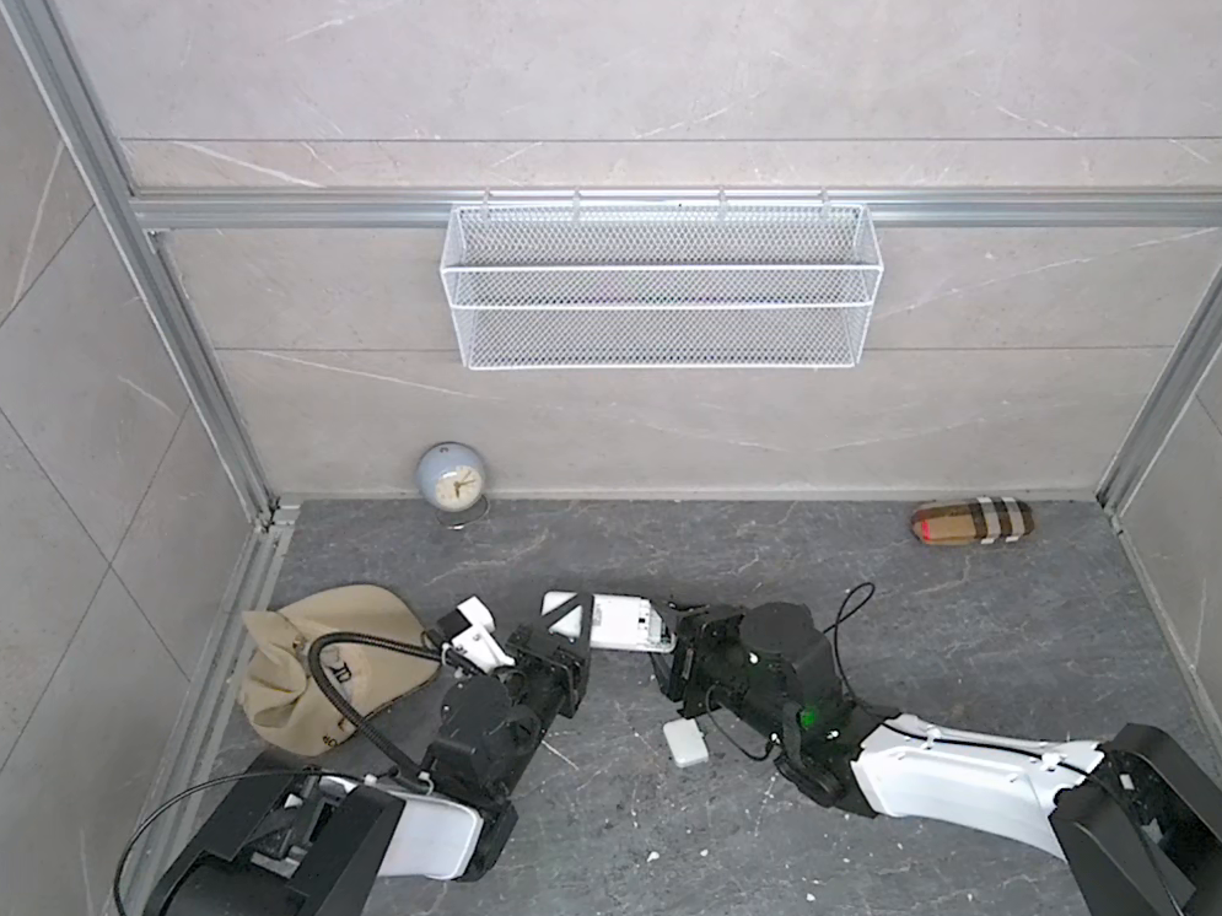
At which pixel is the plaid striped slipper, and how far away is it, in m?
(990, 521), 1.162 m
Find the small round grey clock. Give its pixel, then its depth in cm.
(451, 474), 115.9 cm
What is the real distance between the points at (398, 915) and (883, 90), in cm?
92.4
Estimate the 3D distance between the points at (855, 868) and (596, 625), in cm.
36.3
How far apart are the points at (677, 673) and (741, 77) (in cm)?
56.5
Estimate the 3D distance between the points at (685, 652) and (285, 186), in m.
0.636
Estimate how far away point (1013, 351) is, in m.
1.095
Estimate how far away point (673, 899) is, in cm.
88.6
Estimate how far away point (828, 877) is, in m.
0.902
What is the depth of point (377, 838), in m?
0.512
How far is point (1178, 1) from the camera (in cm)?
80.6
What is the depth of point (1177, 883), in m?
0.480
